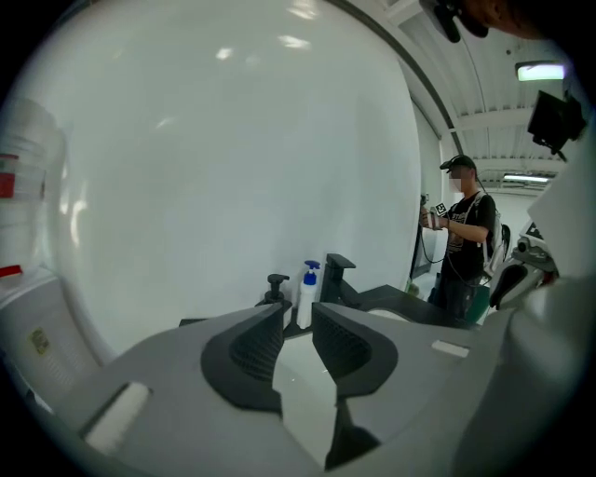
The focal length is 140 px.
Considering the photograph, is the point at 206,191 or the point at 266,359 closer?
the point at 266,359

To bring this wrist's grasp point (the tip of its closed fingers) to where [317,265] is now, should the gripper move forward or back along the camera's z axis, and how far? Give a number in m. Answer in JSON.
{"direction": "forward", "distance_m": 0.212}

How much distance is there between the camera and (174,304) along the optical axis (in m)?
0.254

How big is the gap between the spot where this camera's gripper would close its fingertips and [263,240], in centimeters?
24.5

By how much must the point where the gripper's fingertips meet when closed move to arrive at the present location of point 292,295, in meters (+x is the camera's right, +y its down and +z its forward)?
(-0.024, 0.116, 0.282)

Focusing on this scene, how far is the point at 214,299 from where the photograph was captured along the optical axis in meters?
0.299

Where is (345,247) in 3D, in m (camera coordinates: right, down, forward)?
(0.157, 0.032, 0.449)

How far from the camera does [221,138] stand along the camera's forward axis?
9.78 inches

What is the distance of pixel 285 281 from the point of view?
37.5 centimetres

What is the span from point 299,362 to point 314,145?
568 millimetres

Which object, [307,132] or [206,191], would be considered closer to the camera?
[206,191]

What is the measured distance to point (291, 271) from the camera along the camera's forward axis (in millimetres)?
378

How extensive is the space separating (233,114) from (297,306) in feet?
1.768

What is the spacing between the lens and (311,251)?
15.54 inches

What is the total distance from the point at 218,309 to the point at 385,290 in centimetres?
64.0

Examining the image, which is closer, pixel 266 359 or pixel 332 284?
pixel 266 359

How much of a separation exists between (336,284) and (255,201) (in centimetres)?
28.1

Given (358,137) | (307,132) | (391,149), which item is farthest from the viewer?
(391,149)

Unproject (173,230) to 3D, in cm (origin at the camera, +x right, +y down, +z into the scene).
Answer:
(-26.3, -1.5, 24.0)

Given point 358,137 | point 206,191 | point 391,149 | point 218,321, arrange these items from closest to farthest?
point 218,321, point 206,191, point 358,137, point 391,149

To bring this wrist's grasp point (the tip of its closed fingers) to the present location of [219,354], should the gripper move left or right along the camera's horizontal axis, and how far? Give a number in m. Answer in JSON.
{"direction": "left", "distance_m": 0.043}

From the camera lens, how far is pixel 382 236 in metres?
0.533

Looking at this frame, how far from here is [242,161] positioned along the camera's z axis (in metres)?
0.280

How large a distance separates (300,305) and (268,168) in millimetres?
334

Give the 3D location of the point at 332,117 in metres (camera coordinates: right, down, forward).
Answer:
(0.108, -0.376, 0.355)

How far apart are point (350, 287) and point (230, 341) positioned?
1.071 ft

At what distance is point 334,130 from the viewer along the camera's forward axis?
36.5cm
